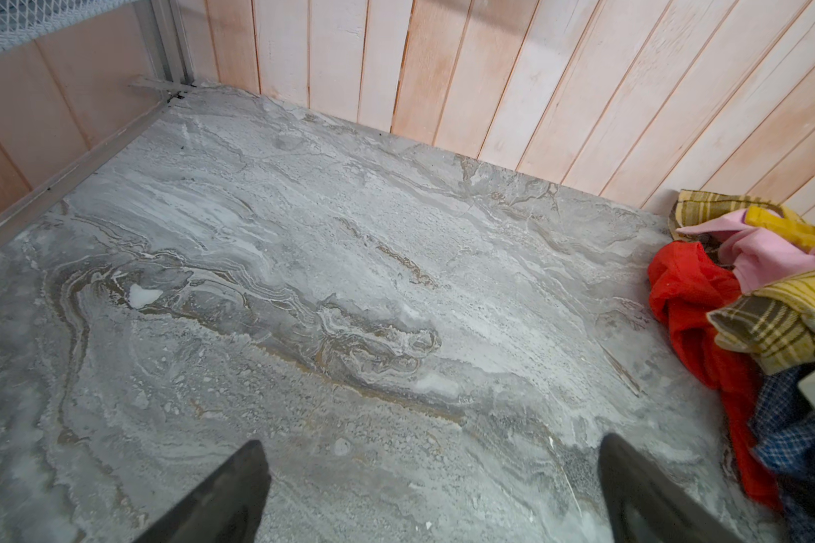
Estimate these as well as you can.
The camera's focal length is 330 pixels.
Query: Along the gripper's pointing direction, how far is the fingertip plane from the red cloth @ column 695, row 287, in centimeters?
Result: 23.0
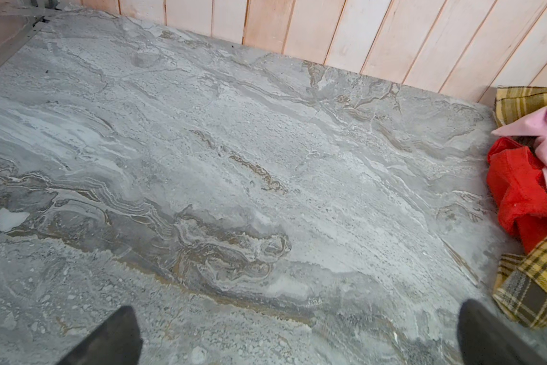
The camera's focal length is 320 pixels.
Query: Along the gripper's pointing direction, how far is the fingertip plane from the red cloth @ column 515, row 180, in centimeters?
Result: 24.0
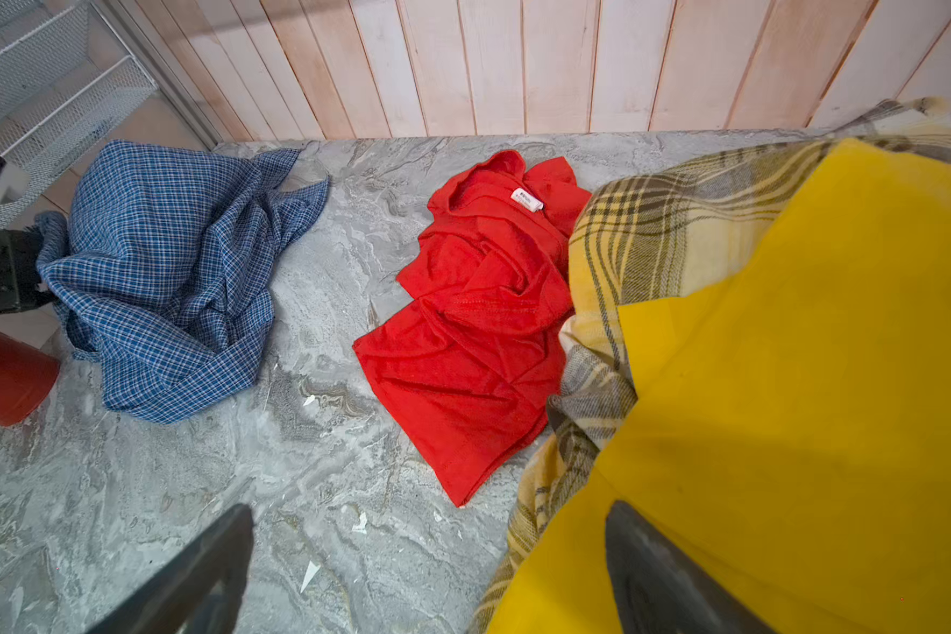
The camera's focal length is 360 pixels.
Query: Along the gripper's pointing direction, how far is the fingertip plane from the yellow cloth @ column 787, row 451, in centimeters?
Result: 2.7
